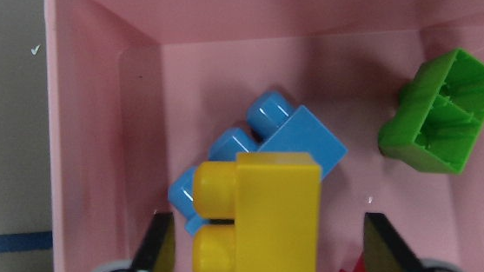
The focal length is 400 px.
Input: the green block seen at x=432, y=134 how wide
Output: 0.057 metres
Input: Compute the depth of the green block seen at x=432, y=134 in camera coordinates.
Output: 0.245 metres
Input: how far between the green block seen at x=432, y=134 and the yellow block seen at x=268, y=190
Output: 0.149 metres
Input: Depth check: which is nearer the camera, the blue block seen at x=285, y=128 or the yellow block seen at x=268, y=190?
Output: The yellow block
